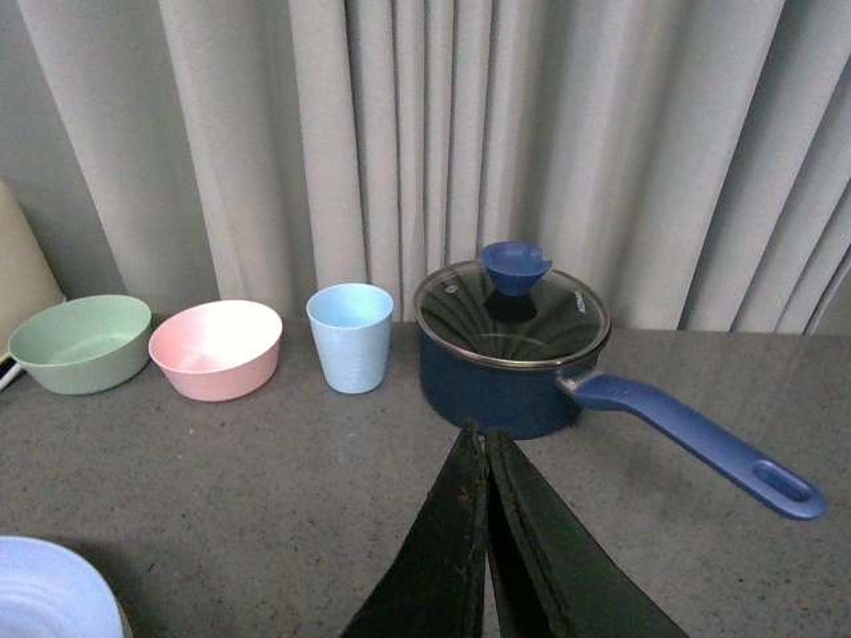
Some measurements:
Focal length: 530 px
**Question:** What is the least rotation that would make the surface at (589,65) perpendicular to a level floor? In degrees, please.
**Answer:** 5

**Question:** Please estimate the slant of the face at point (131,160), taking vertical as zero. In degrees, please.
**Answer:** 4

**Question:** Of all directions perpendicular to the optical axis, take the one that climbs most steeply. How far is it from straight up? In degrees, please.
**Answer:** 31

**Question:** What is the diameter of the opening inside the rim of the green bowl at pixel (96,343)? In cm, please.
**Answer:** 11.0

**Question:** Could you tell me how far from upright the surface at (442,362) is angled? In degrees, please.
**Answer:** 7

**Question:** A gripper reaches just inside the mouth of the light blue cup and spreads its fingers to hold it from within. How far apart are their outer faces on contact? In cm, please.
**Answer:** 8.2

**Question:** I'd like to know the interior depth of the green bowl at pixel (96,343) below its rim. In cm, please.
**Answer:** 4.0

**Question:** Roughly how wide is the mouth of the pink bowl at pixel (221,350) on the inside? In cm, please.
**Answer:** 11.7

